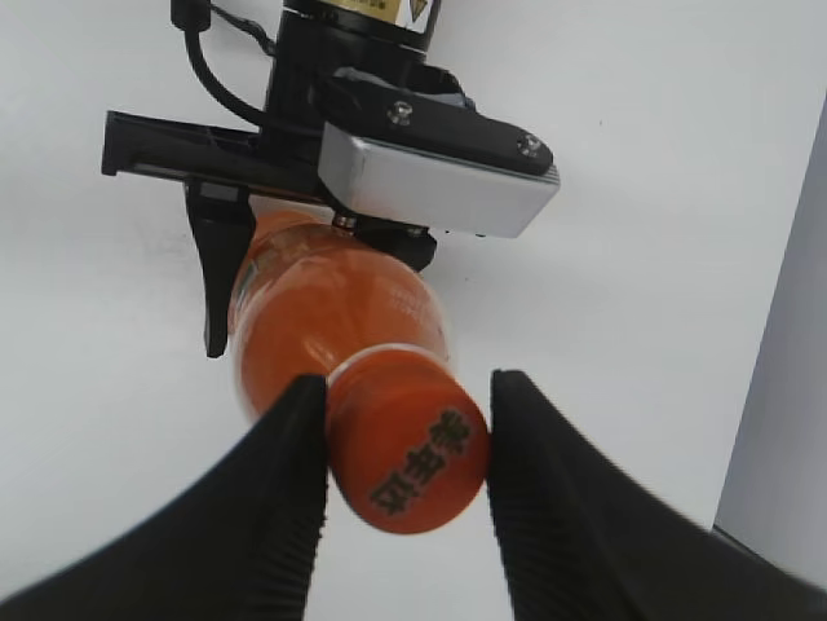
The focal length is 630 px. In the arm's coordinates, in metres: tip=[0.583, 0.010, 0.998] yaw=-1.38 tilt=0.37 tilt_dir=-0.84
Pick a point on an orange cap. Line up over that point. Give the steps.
Orange cap: at (411, 461)
Where the gripper would land: (411, 423)
Gap right in the picture ≈ -0.004 m
Gap up in the picture ≈ -0.001 m
Picture right, in the arm's axes = (cos(yaw), sin(yaw)) = (cos(-1.38), sin(-1.38)) = (0.190, -0.982)
Picture up, in the arm's axes = (-sin(yaw), cos(yaw)) = (0.982, 0.190)
Move = gap right × picture right + gap up × picture up = -0.004 × (0.190, -0.982) + (-0.001) × (0.982, 0.190) = (-0.002, 0.004) m
Target = tip + move = (0.583, 0.010) + (-0.002, 0.004) = (0.581, 0.014) m
Length of the move = √((-0.002)² + 0.004²) = 0.004 m
Lined up already (within 0.02 m)? 0.004 < 0.02, so yes
